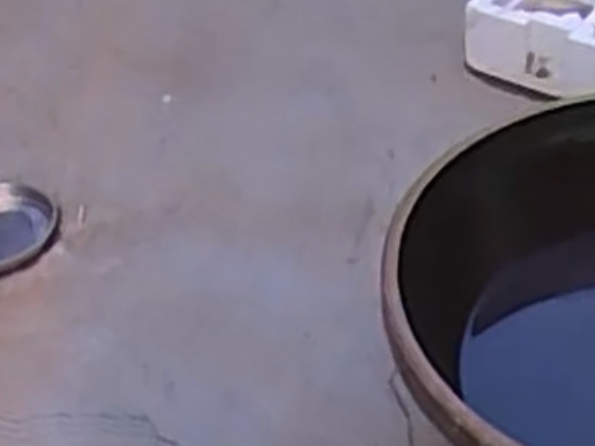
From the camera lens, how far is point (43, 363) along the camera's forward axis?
3.539 feet

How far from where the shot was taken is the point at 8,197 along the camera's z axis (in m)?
1.273

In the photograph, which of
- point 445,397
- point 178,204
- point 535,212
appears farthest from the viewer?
point 178,204

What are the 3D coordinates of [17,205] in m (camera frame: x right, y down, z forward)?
(-0.299, -0.018, 1.260)

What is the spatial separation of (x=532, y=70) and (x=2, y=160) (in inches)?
24.47

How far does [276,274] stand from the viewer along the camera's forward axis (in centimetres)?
115.3

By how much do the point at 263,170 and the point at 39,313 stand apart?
47.2 centimetres

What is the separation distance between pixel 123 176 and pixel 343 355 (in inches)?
16.61

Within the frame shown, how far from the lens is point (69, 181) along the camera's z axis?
4.382ft

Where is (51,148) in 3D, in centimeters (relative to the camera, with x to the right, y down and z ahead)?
(-29.3, -8.8, 140.4)

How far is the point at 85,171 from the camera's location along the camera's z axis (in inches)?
53.53

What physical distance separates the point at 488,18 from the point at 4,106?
0.603 metres

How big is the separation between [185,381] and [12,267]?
0.257m

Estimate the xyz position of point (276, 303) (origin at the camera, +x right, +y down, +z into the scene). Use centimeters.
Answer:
(-2.0, 7.6, 111.2)

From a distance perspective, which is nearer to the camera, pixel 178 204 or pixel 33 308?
pixel 33 308

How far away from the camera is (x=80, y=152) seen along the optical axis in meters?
1.405

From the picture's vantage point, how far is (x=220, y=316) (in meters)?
1.106

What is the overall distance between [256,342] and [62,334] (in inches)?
7.09

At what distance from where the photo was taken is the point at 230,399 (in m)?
1.024

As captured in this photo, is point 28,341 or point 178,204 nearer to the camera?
point 28,341

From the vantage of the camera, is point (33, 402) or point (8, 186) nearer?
point (33, 402)

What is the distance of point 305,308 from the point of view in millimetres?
1102

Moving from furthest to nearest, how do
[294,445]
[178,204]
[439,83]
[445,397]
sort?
1. [439,83]
2. [178,204]
3. [294,445]
4. [445,397]
